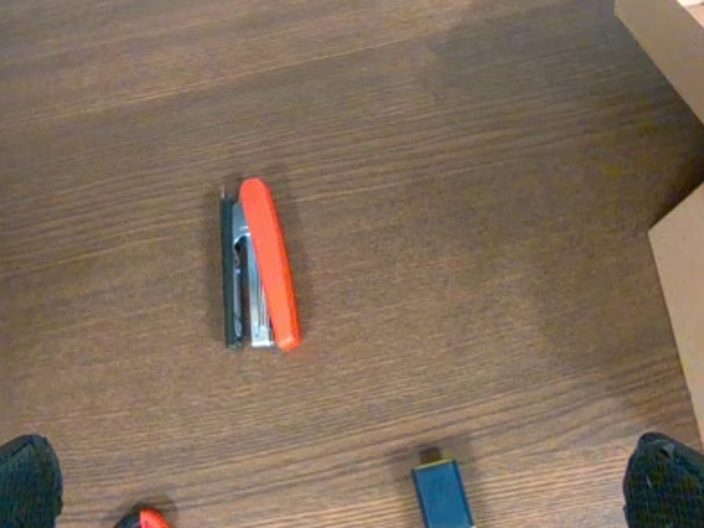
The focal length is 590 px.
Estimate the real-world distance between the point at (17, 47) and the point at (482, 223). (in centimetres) 37.0 centimetres
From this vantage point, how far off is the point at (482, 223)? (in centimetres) 35.3 centimetres
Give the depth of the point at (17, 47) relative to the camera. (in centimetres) 43.5 centimetres
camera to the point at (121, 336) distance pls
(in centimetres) 36.1 centimetres
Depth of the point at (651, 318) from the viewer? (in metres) 0.325 metres
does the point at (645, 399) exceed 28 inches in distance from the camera no
